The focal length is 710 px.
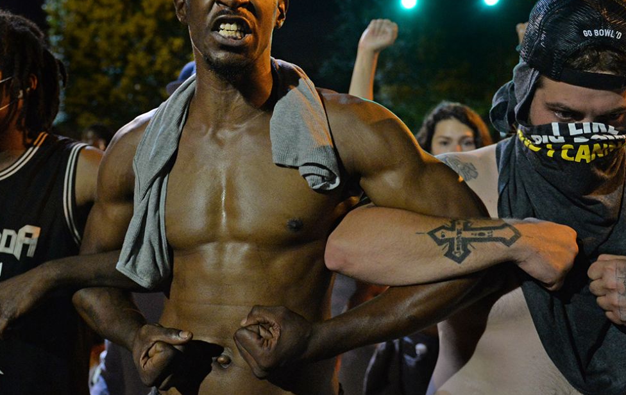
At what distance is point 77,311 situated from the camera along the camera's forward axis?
8.58 ft

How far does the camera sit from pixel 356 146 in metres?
2.25

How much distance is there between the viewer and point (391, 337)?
2.15 metres

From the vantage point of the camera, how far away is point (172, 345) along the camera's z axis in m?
2.14

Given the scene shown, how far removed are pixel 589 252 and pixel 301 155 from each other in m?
0.97

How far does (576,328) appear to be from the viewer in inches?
89.4

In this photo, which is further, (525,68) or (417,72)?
(417,72)

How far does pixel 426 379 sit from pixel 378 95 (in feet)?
88.9

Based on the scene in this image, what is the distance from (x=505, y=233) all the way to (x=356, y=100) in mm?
660

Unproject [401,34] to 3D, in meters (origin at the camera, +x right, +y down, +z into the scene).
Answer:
(3.71, -6.83, 29.76)

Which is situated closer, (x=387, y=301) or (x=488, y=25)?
(x=387, y=301)

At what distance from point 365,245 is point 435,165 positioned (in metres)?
0.34

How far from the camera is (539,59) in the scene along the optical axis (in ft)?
7.52

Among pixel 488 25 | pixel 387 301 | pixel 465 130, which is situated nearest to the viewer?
pixel 387 301

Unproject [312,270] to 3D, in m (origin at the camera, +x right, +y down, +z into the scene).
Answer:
(0.00, 0.24, 2.33)

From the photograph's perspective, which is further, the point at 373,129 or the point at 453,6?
the point at 453,6

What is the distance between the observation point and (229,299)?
2.31m

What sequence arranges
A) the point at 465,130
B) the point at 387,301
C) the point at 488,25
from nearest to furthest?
the point at 387,301
the point at 465,130
the point at 488,25

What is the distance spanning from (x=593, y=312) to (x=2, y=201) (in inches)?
88.1

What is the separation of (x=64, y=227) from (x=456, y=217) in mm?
1585

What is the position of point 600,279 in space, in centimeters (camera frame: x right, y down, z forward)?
(84, 24, 213)

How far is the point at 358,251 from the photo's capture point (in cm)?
219

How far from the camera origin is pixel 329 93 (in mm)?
2442
